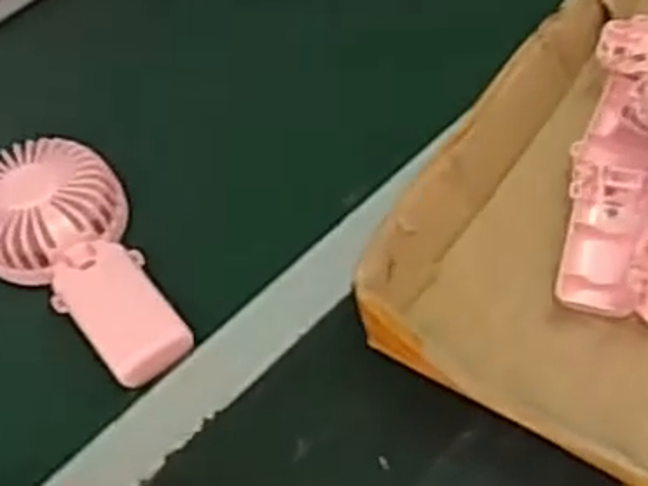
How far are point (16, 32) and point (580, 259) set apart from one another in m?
0.492

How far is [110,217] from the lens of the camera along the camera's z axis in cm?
66.6

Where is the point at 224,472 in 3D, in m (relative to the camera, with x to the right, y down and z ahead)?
(-0.048, 0.119, 0.560)

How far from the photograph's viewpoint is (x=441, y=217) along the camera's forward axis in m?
0.588

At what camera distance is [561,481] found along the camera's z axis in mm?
500

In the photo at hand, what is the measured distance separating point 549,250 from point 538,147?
0.082 meters

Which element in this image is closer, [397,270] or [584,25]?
[397,270]

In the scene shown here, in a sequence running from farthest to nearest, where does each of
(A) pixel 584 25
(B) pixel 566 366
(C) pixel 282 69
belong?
(C) pixel 282 69 → (A) pixel 584 25 → (B) pixel 566 366

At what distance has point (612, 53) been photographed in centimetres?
64.1

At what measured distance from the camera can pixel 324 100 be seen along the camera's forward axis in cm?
93.8

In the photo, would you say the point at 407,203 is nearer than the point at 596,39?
Yes

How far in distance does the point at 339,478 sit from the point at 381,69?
0.474 meters

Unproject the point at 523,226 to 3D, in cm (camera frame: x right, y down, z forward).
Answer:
(11.6, -1.0, 59.9)

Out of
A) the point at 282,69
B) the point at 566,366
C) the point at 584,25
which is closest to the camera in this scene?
the point at 566,366

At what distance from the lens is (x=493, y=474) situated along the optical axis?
515 mm

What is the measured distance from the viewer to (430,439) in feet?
1.770

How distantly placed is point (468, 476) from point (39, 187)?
305 millimetres

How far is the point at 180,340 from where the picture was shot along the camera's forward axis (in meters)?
0.603

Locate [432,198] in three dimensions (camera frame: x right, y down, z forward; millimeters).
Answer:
(60, -25, 576)

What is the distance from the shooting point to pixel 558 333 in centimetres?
54.4

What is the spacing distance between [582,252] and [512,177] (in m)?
0.085

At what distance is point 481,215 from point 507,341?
0.097 m
